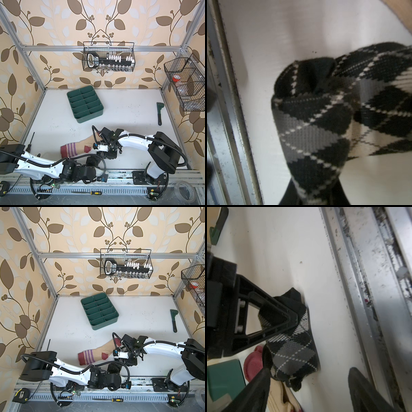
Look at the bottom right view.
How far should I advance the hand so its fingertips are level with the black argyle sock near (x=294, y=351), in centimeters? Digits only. 3.7
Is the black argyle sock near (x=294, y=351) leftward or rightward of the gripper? left
